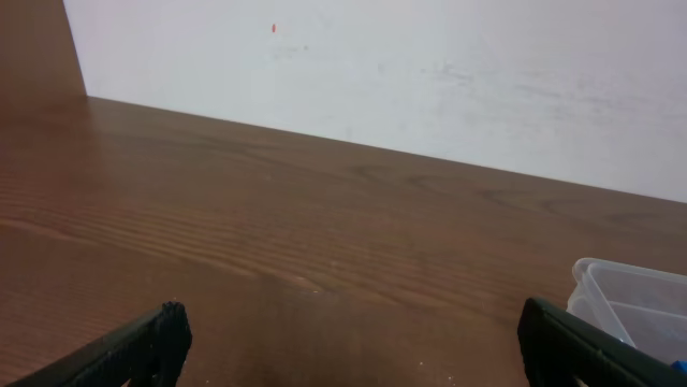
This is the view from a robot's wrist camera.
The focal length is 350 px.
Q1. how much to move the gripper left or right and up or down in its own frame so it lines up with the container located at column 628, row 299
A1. right 8.3 in; down 4.4 in

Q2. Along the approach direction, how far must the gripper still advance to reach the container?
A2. 4.9 in

